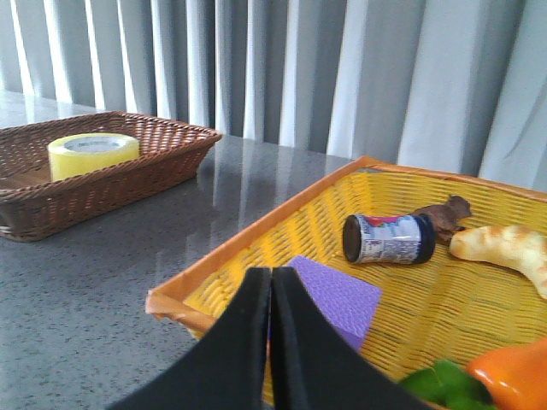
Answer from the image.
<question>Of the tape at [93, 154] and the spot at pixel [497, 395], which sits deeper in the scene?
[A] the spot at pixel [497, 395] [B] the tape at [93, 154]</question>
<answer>B</answer>
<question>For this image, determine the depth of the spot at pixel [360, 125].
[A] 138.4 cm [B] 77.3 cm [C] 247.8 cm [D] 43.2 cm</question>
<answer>B</answer>
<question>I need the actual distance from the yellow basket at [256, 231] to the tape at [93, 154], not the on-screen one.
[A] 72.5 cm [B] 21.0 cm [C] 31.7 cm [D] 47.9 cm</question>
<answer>C</answer>
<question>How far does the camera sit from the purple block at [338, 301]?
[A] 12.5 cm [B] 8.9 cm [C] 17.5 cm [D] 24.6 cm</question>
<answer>D</answer>
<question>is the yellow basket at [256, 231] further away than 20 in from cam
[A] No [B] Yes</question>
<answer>A</answer>
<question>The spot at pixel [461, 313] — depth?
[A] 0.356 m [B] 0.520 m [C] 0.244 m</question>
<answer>A</answer>
